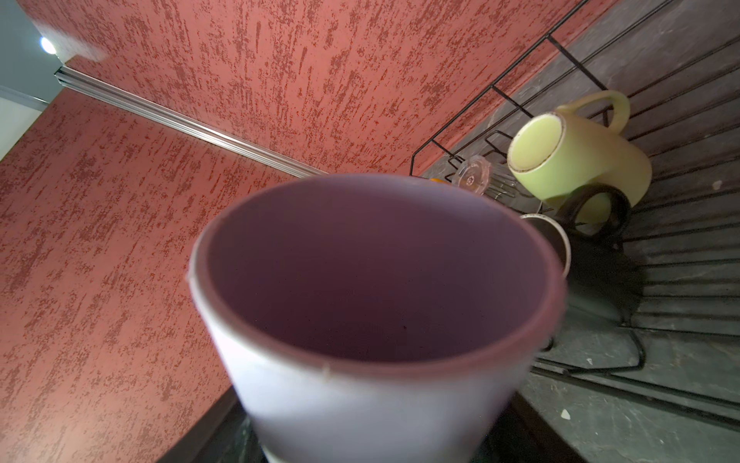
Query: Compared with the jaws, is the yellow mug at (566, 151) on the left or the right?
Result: Right!
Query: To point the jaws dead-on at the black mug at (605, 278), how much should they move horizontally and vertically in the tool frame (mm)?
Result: In the tool frame, pointing the fingers straight at the black mug at (605, 278) calls for a shift of 190 millimeters right and 39 millimeters down.
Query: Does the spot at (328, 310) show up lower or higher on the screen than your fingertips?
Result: The spot at (328, 310) is higher in the 2D image.
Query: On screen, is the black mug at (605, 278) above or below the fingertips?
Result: The black mug at (605, 278) appears above the fingertips in the camera image.
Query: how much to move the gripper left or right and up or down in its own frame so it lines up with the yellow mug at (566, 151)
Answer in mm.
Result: Move the gripper 170 millimeters right and 42 millimeters up.
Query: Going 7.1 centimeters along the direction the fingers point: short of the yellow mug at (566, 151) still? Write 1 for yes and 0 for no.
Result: 1
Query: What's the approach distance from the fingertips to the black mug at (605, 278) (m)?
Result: About 0.107 meters, forward only.
